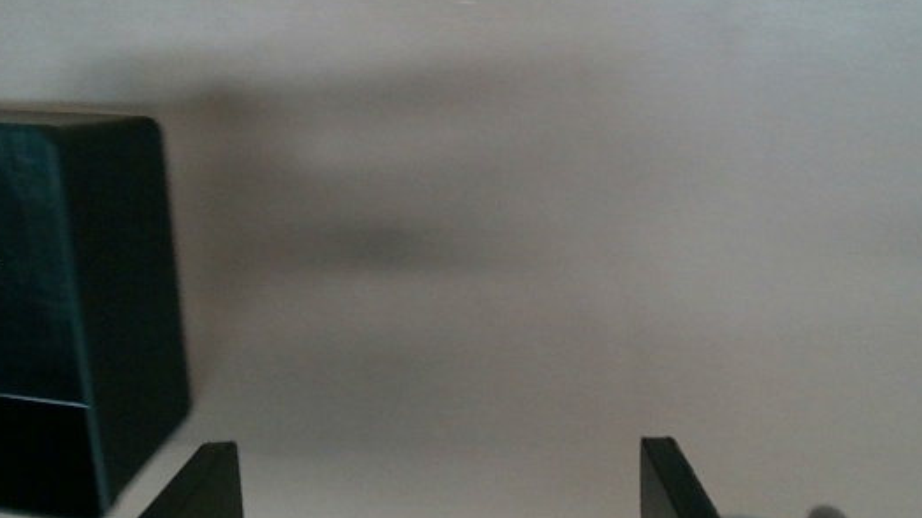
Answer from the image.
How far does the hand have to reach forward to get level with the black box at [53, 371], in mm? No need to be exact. 298 mm
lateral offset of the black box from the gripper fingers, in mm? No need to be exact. left by 286 mm
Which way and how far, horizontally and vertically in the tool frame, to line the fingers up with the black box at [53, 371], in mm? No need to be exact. left by 286 mm / down by 92 mm
